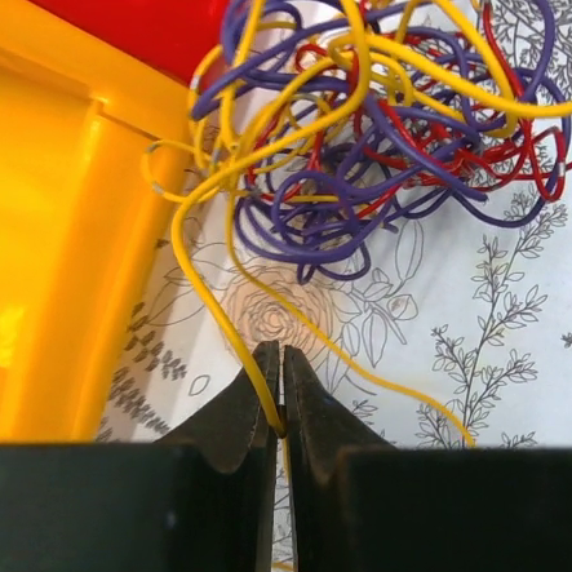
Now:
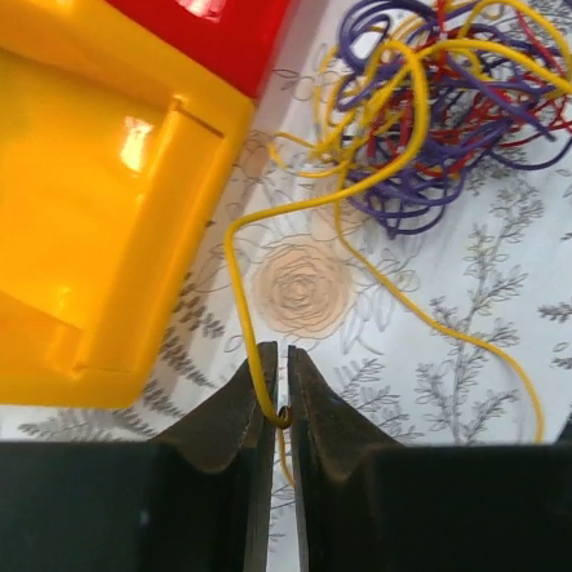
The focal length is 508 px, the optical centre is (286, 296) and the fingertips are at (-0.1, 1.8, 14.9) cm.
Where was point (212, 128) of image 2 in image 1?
[144, 132]
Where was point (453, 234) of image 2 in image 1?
[459, 249]
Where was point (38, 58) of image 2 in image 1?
out of view
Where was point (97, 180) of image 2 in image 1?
[17, 192]
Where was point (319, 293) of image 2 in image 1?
[298, 324]
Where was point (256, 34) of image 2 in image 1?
[199, 5]
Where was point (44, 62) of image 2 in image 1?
out of view
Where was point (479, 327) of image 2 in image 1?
[491, 360]
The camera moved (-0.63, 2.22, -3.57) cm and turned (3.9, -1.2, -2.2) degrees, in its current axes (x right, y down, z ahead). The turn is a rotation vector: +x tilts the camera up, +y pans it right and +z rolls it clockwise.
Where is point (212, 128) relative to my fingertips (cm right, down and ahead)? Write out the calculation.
Same point in image 1: (144, 132)
Lens distortion: small
Corrected for the turn = (144, 132) rotated by (-3.9, 1.2, 2.2) degrees = (164, 165)
Shift in x = 164 - 212 = -48 px
Pixels from centre = 164 - 286 = -122 px
Depth = (focal length * move right - pixels from centre * move ahead) / shift = (508 * (-0.63) - (-122) * (-3.57)) / (-48) = (-320.04 - 435.54) / (-48) = -755.58 / (-48) = 15.7 cm
Right of the camera = (x - centre x) * depth / focal length = (212 - 286) * 15.7 / 508 = -2.3 cm
Down from the camera = (y - centre y) * depth / focal length = (128 - 296) * 15.7 / 508 = -5.2 cm
Offset = (right, down, depth) - fingertips = (-2.3, -5.2, 15.7) - (-0.1, 1.8, 14.9) = (-2.2, -7.0, 0.8) cm
Would closing now pinch that exact spot? no
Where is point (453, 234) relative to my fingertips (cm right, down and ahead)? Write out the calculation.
Same point in image 1: (459, 249)
Lens distortion: small
Corrected for the turn = (459, 249) rotated by (-3.9, 1.2, 2.2) degrees = (471, 290)
Shift in y = 290 - 234 = 56 px
Pixels from centre = 290 - 296 = -6 px
Depth = (focal length * move down - pixels from centre * move ahead) / shift = (508 * 2.22 - (-6) * (-3.57)) / 56 = (1127.76 - 21.42) / 56 = 1106.34 / 56 = 19.8 cm
Right of the camera = (x - centre x) * depth / focal length = (453 - 286) * 19.8 / 508 = 6.5 cm
Down from the camera = (y - centre y) * depth / focal length = (234 - 296) * 19.8 / 508 = -2.4 cm
Offset = (right, down, depth) - fingertips = (6.5, -2.4, 19.8) - (-0.1, 1.8, 14.9) = (6.6, -4.2, 4.9) cm
Would closing now pinch that exact spot? no
